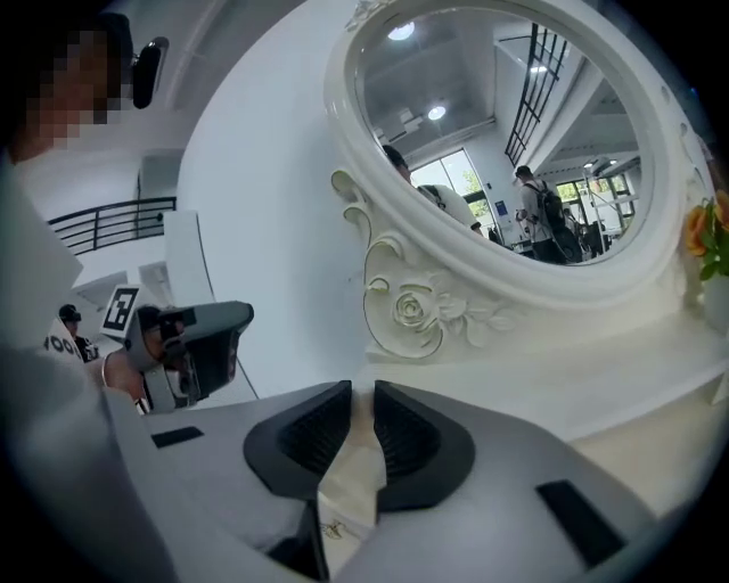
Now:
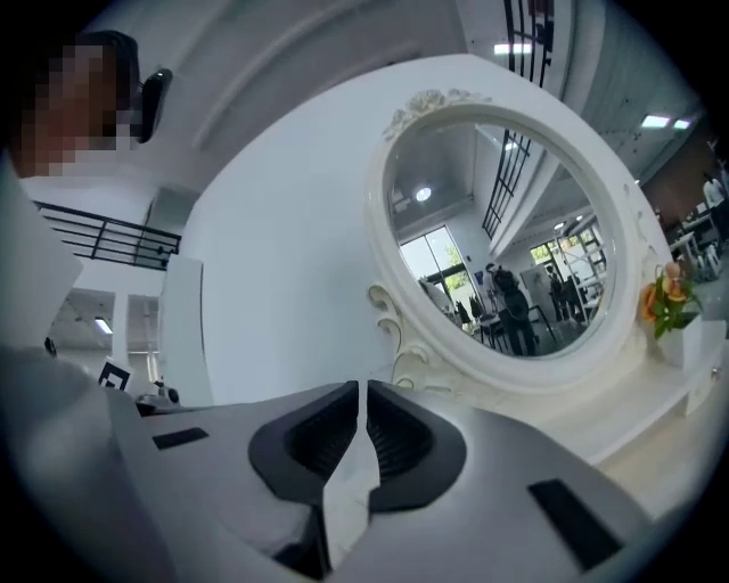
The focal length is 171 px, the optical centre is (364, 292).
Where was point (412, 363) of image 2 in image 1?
[386, 261]
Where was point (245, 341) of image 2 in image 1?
[242, 275]
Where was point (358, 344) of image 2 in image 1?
[336, 251]
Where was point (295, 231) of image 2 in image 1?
[268, 149]
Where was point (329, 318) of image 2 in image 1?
[307, 229]
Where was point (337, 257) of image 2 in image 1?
[308, 162]
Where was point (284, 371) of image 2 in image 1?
[276, 295]
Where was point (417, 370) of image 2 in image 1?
[392, 269]
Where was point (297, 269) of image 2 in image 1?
[274, 187]
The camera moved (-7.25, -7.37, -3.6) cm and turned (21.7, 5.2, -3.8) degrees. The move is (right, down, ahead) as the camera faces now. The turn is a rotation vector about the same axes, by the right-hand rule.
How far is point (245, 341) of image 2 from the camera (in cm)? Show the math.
In image 1: (242, 275)
Lens distortion: too large to triangulate
Estimated depth ≈ 57.4 cm
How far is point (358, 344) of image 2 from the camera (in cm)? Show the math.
In image 1: (336, 251)
Lens distortion: small
Corrected for the turn = (336, 251) rotated by (-21.7, -5.2, 3.8) degrees = (321, 314)
Shift in x = 321 − 358 = -37 px
Pixels from centre = 321 − 364 = -43 px
Depth = (focal length × move right − pixels from centre × move ahead) ÷ shift = (171 × (-7.25) − (-43) × (-3.6)) ÷ (-37) = (-1239.75 − 154.8) ÷ (-37) = -1394.55 ÷ (-37) = 37.7 cm
